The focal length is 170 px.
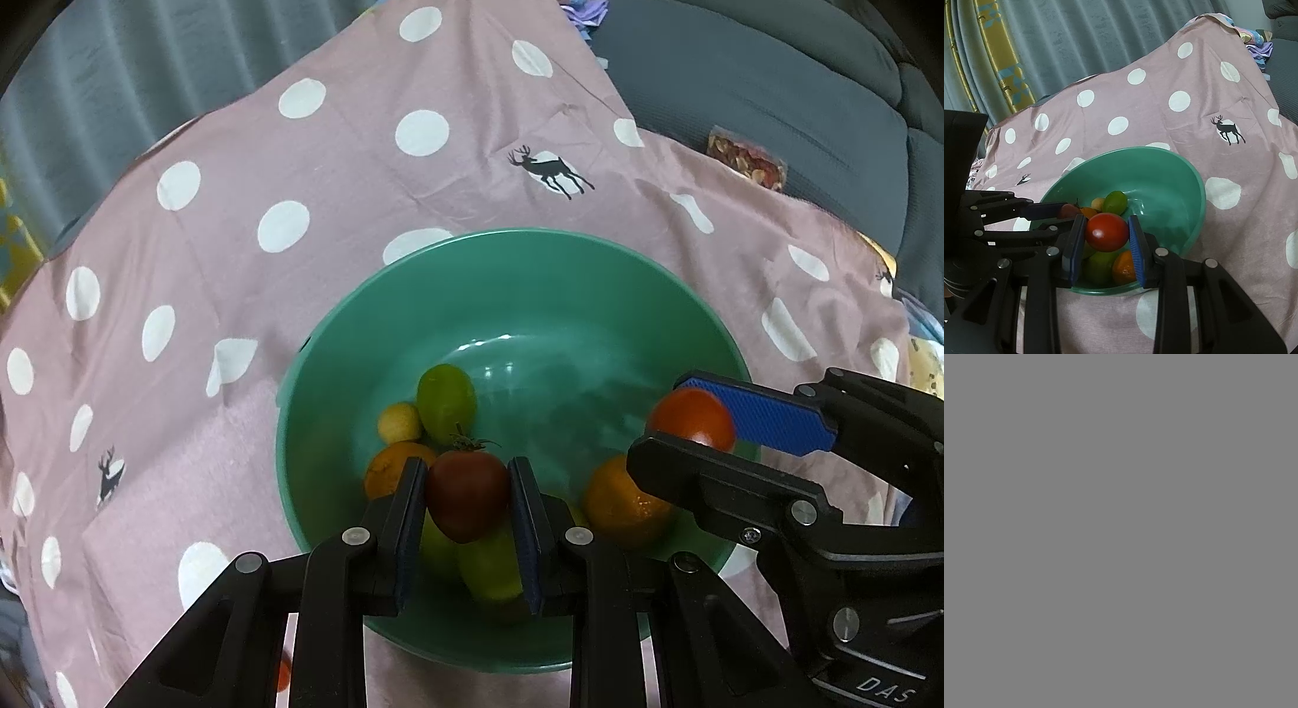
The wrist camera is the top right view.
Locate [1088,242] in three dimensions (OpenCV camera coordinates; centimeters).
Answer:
(-2.1, 4.4, 10.5)

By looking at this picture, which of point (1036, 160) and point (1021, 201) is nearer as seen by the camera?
point (1021, 201)

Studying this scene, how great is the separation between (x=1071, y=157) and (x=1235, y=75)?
1.766 feet

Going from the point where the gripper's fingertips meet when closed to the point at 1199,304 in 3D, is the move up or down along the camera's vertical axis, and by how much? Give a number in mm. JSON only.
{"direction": "down", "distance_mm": 18}

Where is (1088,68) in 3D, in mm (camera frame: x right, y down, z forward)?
(-179, -639, 827)

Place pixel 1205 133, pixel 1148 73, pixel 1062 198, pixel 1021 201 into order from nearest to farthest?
pixel 1021 201 → pixel 1062 198 → pixel 1205 133 → pixel 1148 73

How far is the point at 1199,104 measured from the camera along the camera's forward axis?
382mm

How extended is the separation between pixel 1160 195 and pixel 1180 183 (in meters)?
0.04

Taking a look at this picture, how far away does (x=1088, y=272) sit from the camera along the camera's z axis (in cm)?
15.9

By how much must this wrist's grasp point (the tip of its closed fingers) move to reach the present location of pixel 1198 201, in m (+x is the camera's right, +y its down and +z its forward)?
(0.084, -0.014, 0.023)

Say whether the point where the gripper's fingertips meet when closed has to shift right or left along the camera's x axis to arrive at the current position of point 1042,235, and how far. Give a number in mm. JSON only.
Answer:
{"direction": "left", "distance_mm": 50}

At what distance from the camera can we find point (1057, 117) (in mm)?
575

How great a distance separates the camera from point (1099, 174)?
26.7 centimetres

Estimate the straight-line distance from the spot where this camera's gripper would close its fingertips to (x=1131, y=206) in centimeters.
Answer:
12.9

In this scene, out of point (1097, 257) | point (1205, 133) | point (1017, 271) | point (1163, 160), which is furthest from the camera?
point (1205, 133)

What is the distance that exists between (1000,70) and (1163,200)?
3.919ft

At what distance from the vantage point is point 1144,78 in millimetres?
478

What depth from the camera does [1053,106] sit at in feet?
1.87

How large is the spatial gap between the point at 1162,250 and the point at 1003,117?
126.5cm

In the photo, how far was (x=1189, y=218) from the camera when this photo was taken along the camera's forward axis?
18.8 cm

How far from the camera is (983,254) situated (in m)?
0.07

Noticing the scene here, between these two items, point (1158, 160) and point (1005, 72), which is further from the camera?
point (1005, 72)

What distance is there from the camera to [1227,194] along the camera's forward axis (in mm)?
220

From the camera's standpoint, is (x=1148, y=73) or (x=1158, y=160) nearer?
(x=1158, y=160)

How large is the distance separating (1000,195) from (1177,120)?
422 mm

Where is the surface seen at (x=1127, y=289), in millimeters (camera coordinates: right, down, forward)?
(5, 76, 95)

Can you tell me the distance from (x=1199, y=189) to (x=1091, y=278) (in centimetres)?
14.5
